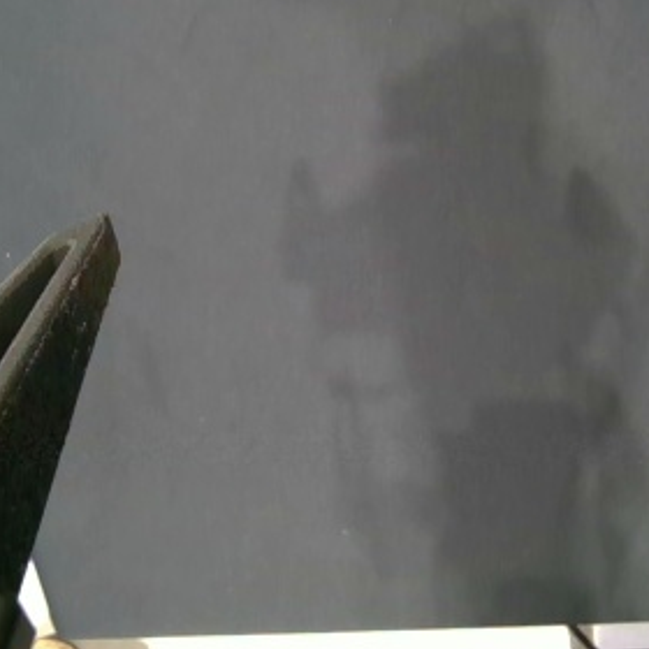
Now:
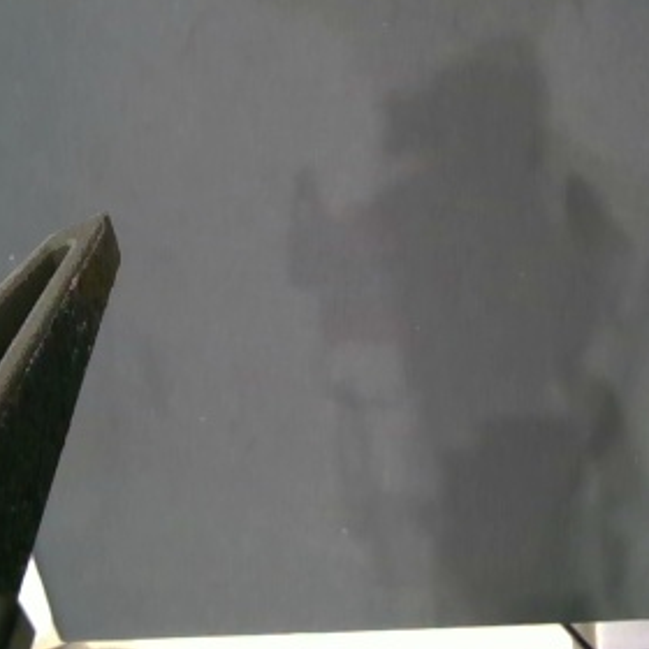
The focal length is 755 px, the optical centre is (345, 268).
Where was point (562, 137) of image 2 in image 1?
[569, 136]
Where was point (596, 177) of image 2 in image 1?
[604, 177]
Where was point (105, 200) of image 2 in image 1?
[103, 198]
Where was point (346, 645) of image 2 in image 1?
[346, 644]
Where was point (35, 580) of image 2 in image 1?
[34, 579]
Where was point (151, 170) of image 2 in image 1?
[150, 167]
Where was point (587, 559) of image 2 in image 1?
[589, 560]
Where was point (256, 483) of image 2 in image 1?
[256, 482]
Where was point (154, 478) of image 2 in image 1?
[153, 477]
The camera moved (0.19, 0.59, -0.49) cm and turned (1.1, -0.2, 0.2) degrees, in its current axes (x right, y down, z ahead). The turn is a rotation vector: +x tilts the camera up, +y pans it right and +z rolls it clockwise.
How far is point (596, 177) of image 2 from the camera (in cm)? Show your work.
Same point in image 1: (604, 177)
Lens distortion: small
With the camera's turn undone = (604, 177) rotated by (-1.1, 0.2, -0.2) degrees = (606, 191)
Disparity in y = 191 - 177 = 14 px
Pixels from centre = 191 - 268 = -77 px
Depth = (focal length × move down - pixels from centre × move ahead) / disparity = (755 × 0.59 - (-77) × (-0.49)) / 14 = (445.45 - 37.73) / 14 = 407.72 / 14 = 29.1 cm
